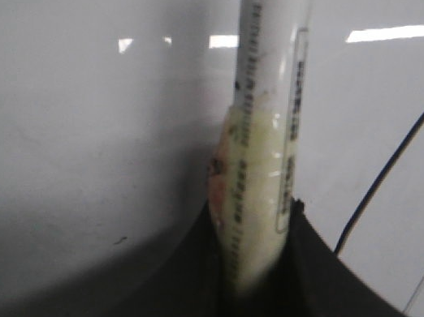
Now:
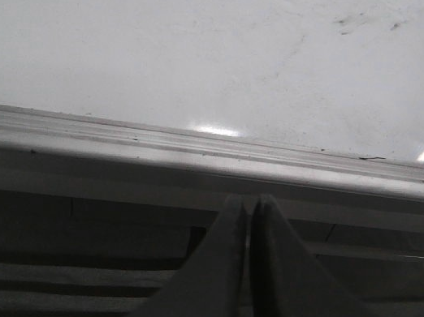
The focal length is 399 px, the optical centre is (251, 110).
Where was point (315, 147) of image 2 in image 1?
out of view
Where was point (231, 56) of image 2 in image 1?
out of view
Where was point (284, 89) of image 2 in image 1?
out of view
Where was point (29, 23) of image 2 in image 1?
out of view
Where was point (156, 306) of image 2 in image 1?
on the gripper
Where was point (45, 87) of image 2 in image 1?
out of view
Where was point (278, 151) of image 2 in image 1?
out of view
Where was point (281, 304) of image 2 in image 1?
on the gripper
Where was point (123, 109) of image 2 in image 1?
out of view
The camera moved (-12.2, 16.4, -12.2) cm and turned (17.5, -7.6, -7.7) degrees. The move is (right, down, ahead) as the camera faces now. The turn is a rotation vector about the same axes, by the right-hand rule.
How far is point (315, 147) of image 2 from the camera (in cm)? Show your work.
Match in image 1: out of view, so can't triangulate
Estimated depth ≈ 21.1 cm
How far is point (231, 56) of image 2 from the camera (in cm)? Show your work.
Match in image 1: out of view, so can't triangulate
Estimated depth ≈ 20.2 cm
